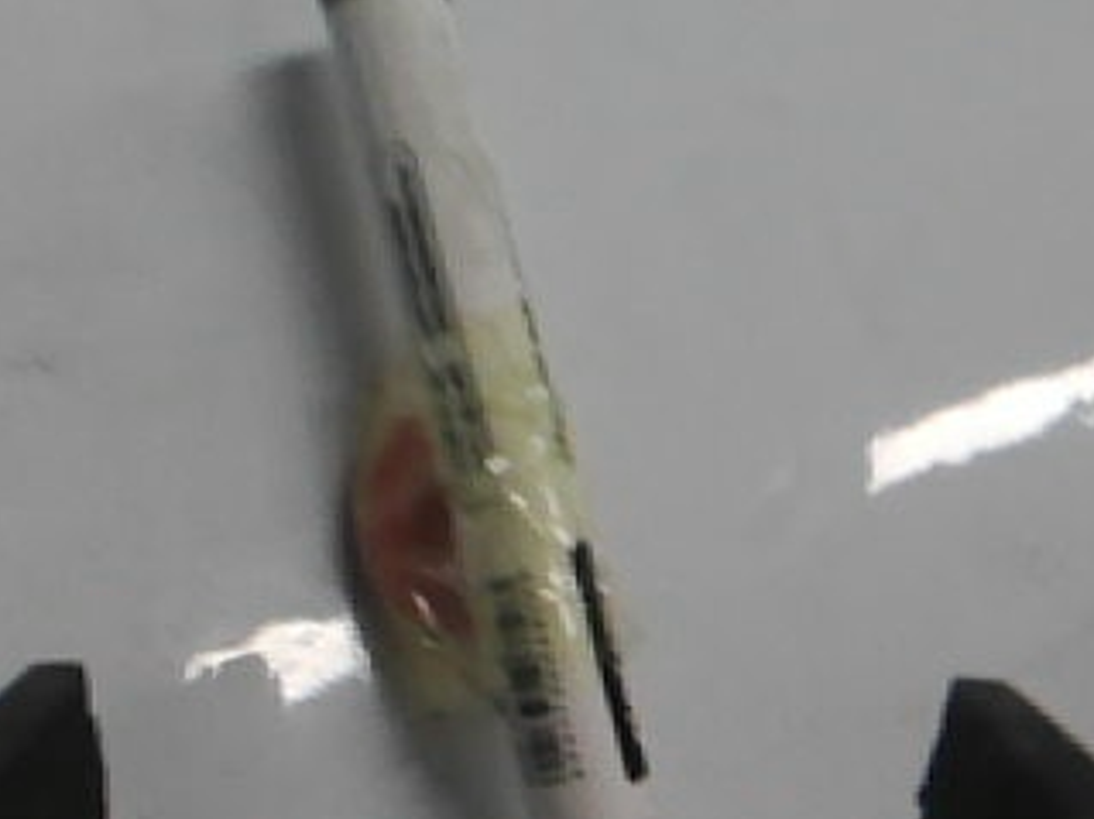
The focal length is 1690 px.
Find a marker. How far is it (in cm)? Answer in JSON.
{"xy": [540, 615], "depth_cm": 19.2}
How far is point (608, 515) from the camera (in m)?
0.21
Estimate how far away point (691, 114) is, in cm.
22.7
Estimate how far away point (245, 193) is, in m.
0.20
